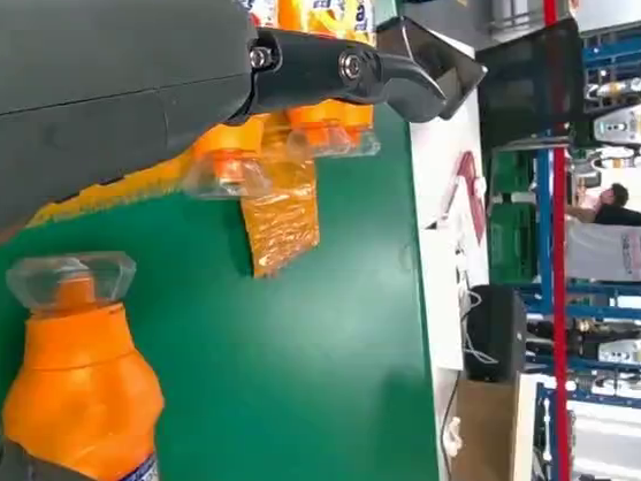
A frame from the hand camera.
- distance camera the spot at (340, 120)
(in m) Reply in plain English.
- The range from the camera to the spot at (340, 120) is 0.461 m.
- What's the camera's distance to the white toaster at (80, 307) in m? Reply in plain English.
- This photo doesn't show any white toaster.
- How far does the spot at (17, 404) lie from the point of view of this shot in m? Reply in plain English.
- The estimated depth of the spot at (17, 404) from the camera is 0.252 m.
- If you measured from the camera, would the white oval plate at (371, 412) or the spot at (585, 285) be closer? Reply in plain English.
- I don't see any white oval plate in this image.
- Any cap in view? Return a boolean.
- true
